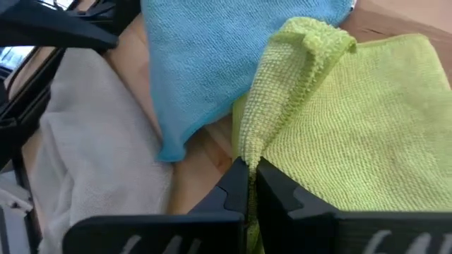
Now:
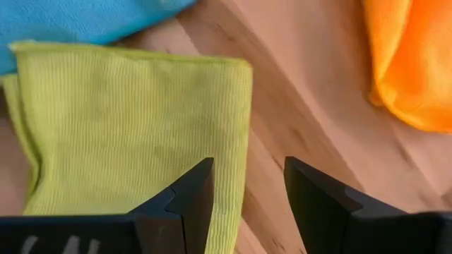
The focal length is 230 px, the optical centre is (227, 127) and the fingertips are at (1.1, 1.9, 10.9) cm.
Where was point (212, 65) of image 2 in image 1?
[388, 45]
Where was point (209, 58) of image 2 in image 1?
[383, 40]
